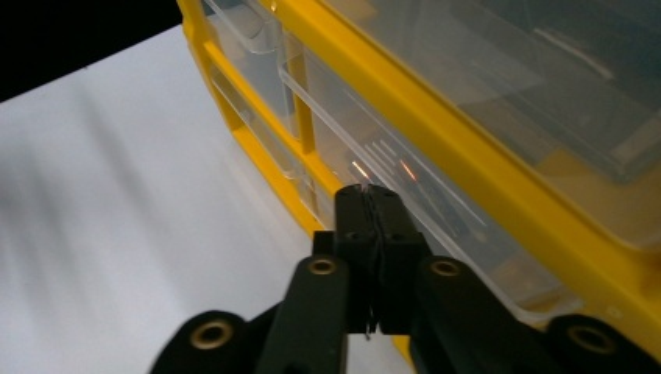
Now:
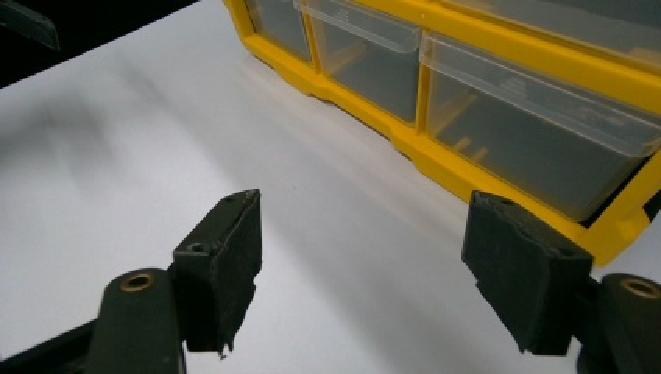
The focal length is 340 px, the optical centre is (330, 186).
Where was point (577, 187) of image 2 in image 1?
out of view
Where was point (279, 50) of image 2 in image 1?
[274, 163]
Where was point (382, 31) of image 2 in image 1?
hidden
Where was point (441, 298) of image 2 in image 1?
out of view
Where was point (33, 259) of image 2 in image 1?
out of view
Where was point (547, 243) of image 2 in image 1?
on the gripper
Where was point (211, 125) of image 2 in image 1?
[188, 253]
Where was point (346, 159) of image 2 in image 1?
hidden
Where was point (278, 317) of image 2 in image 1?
out of view
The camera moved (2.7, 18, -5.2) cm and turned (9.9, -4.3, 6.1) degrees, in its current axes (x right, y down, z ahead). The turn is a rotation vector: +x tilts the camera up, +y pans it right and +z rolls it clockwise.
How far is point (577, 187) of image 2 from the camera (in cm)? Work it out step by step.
In image 1: out of view, so can't triangulate
Estimated depth: about 17.6 cm
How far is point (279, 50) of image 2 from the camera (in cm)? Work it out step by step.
In image 1: (274, 163)
Lens distortion: small
Without the rotation = (274, 163) rotated by (-9.9, 4.3, -6.1) degrees = (301, 226)
Disparity in y = 226 - 50 = 176 px
Pixels from centre = 226 - 186 = 40 px
Depth = (focal length * move down - pixels from centre * move ahead) / disparity = (340 * 18 - 40 * (-5.2)) / 176 = (6120 - (-208)) / 176 = 6328 / 176 = 36.0 cm
